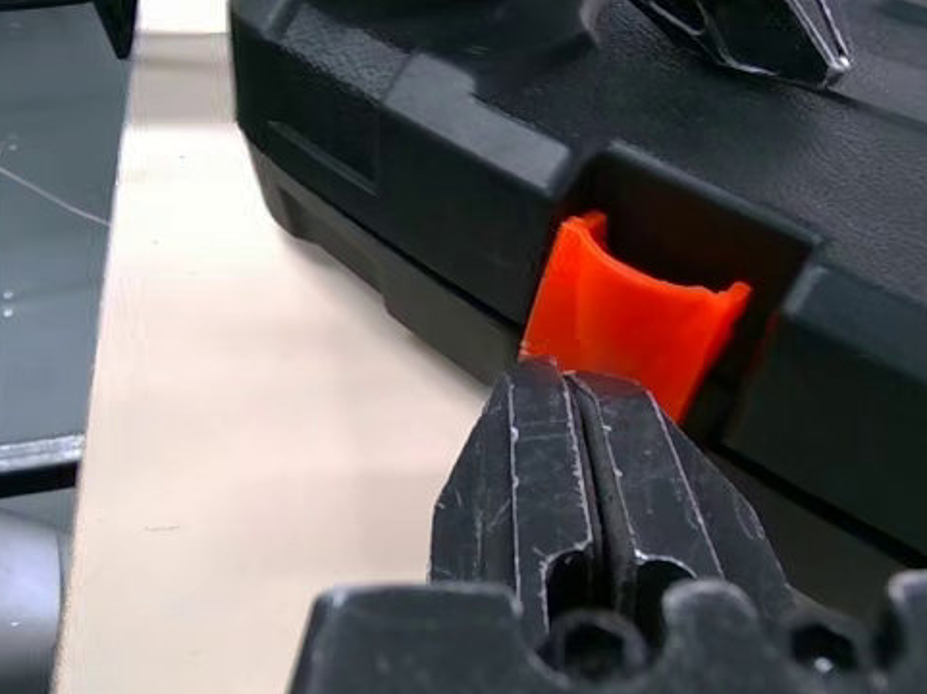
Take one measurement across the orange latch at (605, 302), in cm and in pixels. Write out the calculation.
Physical size ≈ 2.8 cm
Opposite edges: (542, 276), (721, 352)
Size in the image = √((721 - 542)² + (352 - 276)²) = 194 px
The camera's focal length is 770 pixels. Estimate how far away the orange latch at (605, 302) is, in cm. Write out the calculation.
Depth = focal length · physical size / size in the image = 770 · 2.8 / 194 = 11.1 cm
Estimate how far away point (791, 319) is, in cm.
9.6
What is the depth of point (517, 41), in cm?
14.2
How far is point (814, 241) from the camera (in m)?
0.099
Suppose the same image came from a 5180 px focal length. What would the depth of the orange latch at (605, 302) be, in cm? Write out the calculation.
Depth = focal length · physical size / size in the image = 5180 · 2.8 / 194 = 74.8 cm
